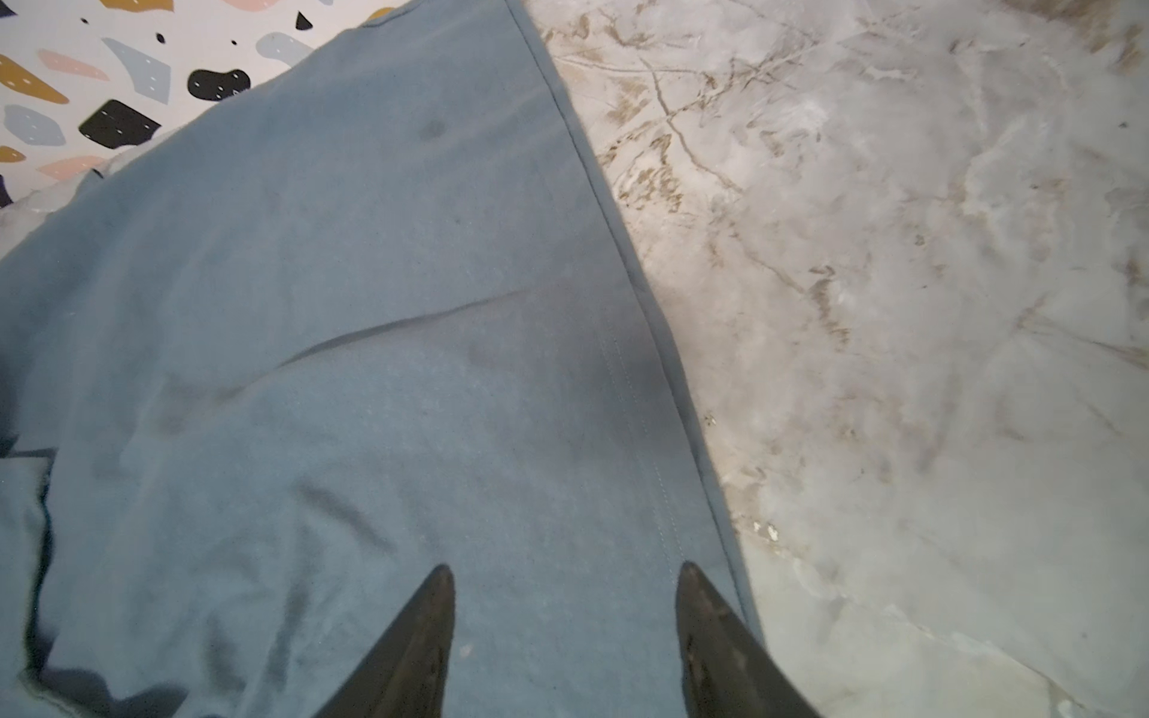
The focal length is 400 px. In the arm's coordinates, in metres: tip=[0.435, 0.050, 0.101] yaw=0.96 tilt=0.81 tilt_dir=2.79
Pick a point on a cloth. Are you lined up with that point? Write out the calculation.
Cloth: pixel (341, 367)
Where the gripper would land, going straight down: (612, 543)
Error right in the picture ≈ -0.147 m
Error up in the picture ≈ 0.083 m
Picture right, in the arm's axes = (cos(yaw), sin(yaw)) = (cos(0.96), sin(0.96)) = (0.574, 0.819)
Picture up, in the arm's axes = (-sin(yaw), cos(yaw)) = (-0.819, 0.574)
Move = error right × picture right + error up × picture up = -0.147 × (0.574, 0.819) + 0.083 × (-0.819, 0.574) = (-0.152, -0.073) m
Goal = tip + move = (0.435, 0.050) + (-0.152, -0.073) = (0.283, -0.023) m
Length of the move = √((-0.152)² + (-0.073)²) = 0.169 m
Lined up (within 0.02 m)? 0.169 ≥ 0.02, so no
